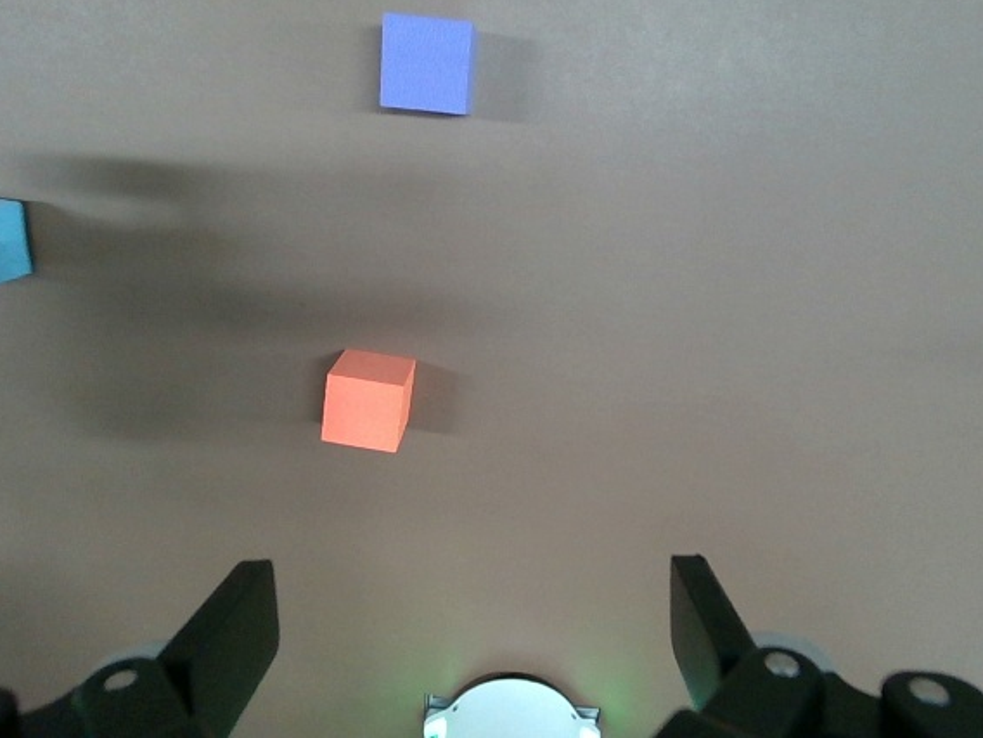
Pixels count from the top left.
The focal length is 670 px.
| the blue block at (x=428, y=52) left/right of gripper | left |
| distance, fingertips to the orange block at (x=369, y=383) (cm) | 37.6 |
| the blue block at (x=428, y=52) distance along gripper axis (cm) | 30.9 |
